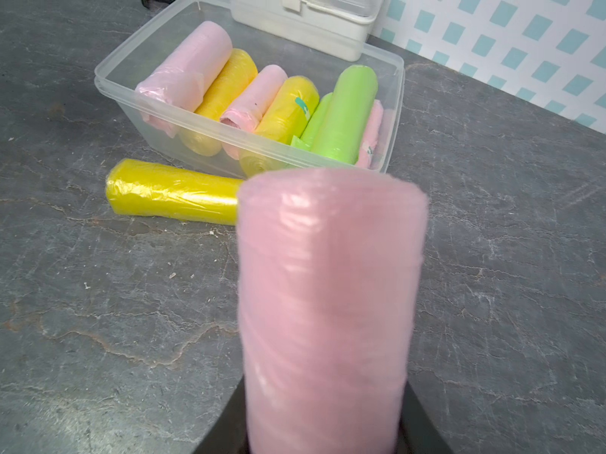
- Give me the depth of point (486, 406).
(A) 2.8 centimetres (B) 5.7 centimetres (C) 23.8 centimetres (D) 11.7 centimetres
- (C) 23.8 centimetres
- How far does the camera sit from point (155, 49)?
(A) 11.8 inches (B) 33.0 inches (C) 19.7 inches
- (A) 11.8 inches
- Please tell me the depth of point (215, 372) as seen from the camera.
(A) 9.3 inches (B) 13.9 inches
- (A) 9.3 inches
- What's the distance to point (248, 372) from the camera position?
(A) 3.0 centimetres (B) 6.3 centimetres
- (B) 6.3 centimetres
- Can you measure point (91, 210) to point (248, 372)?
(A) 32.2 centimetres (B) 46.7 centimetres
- (A) 32.2 centimetres
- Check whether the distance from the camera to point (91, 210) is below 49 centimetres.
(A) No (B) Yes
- (B) Yes
